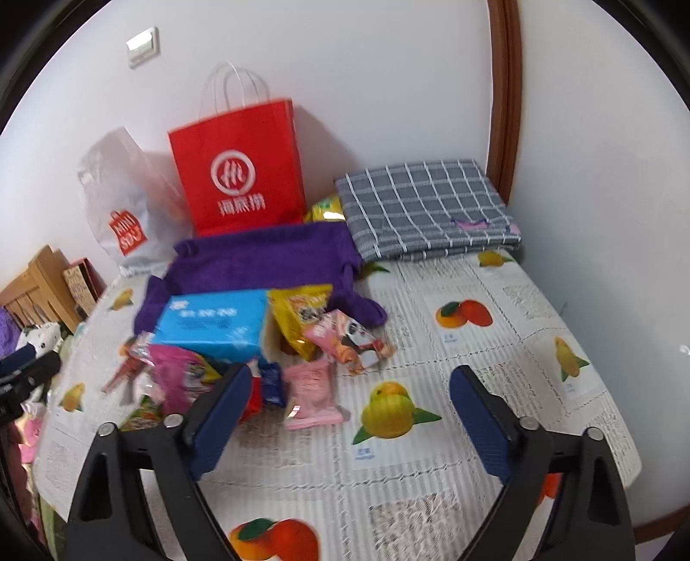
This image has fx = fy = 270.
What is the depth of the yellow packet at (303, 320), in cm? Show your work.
Physical span ≈ 8.2 cm
Opposite edges: (299, 286), (308, 359)
Apparent span = sqrt((308 - 299)^2 + (359 - 286)^2) = 74 px
Distance from the camera = focal length * physical span / apparent span = 270 * 8.2 / 74 = 29.9 cm
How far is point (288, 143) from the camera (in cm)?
39.1
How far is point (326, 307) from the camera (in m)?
0.321
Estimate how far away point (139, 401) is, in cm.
23.2
